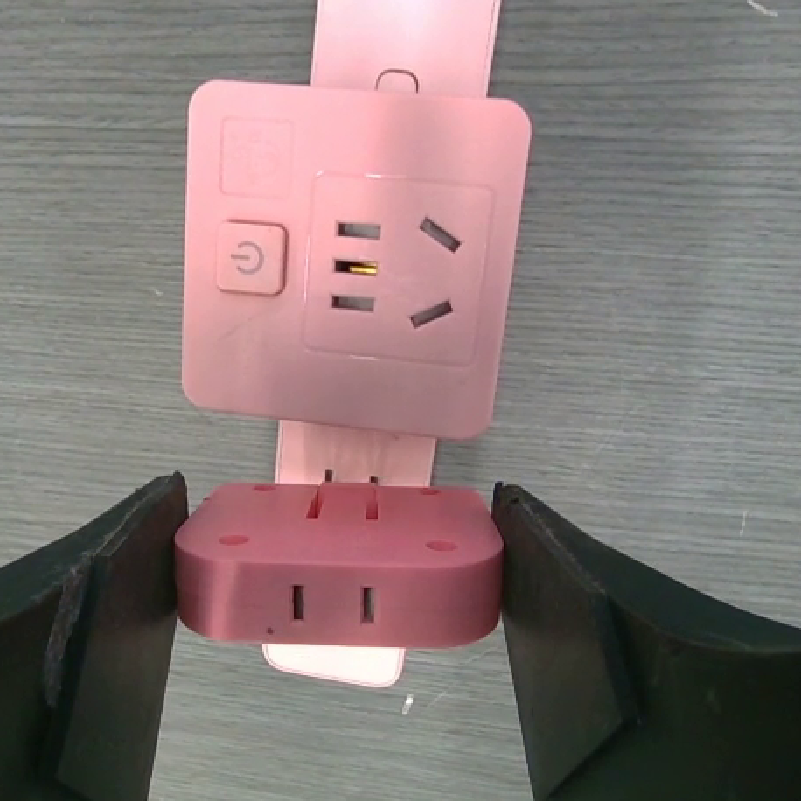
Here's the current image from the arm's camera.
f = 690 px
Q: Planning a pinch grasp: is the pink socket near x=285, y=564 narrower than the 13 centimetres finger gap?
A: Yep
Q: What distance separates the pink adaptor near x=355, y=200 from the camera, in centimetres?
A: 11.8
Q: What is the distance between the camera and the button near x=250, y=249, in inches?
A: 4.7
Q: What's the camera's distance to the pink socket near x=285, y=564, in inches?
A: 4.5
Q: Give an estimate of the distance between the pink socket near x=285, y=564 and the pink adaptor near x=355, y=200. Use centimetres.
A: 6.3
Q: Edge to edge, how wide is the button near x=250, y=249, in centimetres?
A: 1.2
